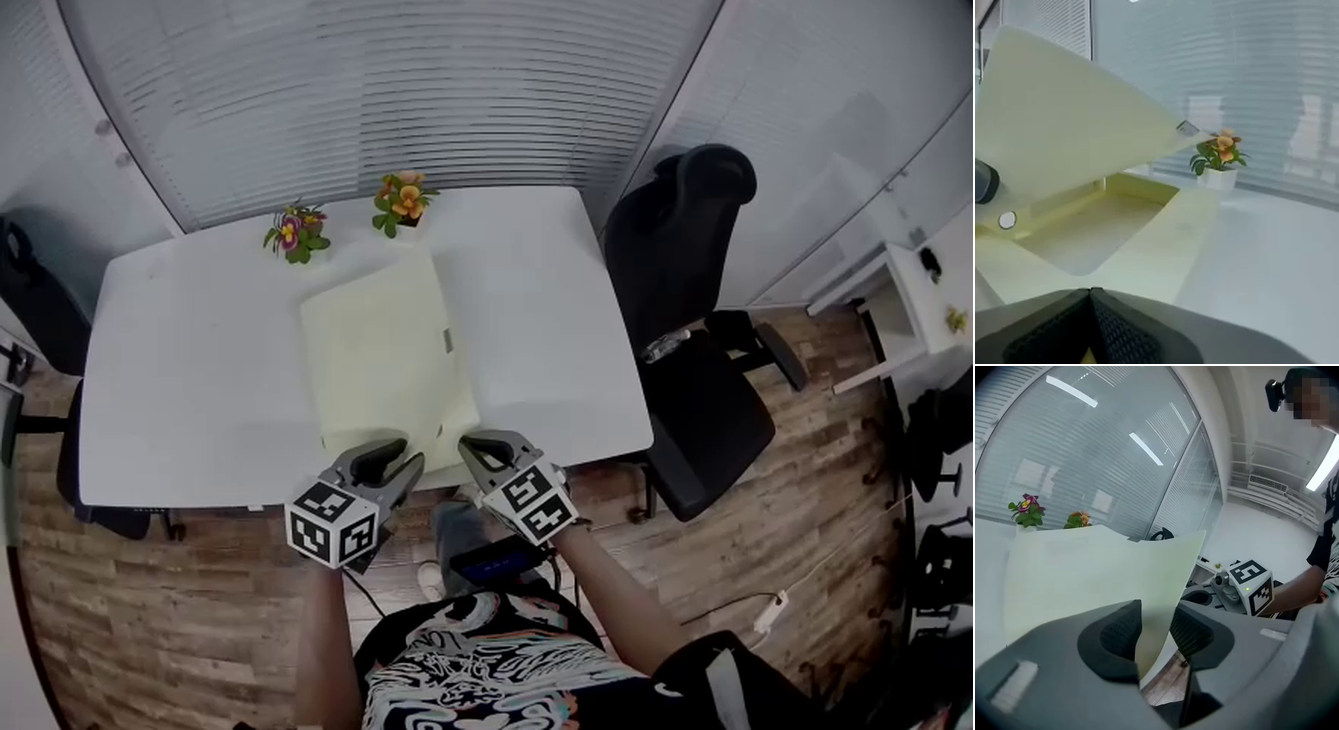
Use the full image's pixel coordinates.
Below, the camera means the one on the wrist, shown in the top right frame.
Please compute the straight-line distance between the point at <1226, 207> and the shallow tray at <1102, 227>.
258 millimetres.
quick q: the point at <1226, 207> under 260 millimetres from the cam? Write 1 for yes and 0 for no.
0
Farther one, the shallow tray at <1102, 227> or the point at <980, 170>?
The shallow tray at <1102, 227>.
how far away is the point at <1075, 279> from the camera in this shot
120 millimetres.
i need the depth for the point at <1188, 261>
160 millimetres.
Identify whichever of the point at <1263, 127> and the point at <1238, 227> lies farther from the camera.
The point at <1263, 127>.
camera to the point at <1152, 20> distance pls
577 millimetres.
